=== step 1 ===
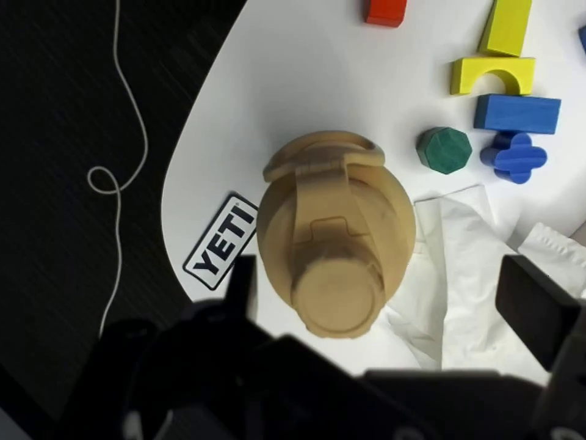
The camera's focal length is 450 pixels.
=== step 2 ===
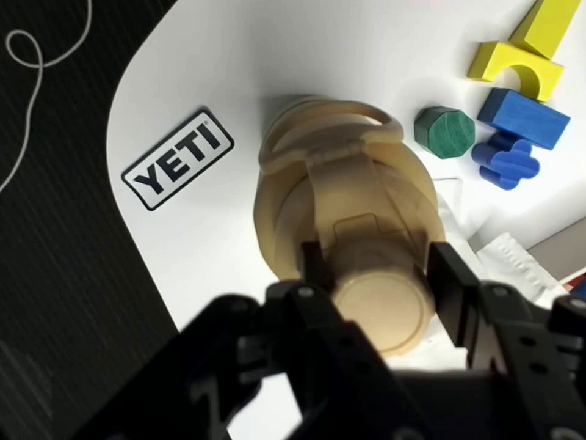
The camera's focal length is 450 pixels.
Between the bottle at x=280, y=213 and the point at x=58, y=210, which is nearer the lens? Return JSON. {"result": "bottle at x=280, y=213"}
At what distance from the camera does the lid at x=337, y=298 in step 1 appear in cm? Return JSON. {"result_cm": 18.9}
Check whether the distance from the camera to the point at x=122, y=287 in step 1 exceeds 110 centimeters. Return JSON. {"result": true}
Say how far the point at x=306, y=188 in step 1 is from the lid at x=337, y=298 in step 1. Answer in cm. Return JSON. {"result_cm": 5.1}
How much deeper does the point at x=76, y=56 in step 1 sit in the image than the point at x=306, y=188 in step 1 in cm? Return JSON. {"result_cm": 103.9}
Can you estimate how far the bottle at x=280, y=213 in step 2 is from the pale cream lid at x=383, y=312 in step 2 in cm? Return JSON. {"result_cm": 7.1}
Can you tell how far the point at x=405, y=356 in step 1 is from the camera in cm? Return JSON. {"result_cm": 47.3}
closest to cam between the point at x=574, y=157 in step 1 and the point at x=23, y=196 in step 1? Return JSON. {"result": "point at x=574, y=157 in step 1"}
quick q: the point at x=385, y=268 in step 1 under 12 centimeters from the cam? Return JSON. {"result": false}
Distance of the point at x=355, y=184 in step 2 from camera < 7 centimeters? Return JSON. {"result": false}
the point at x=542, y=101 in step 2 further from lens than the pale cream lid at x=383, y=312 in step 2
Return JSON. {"result": true}
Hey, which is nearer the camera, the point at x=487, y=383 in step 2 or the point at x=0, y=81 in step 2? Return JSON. {"result": "point at x=487, y=383 in step 2"}
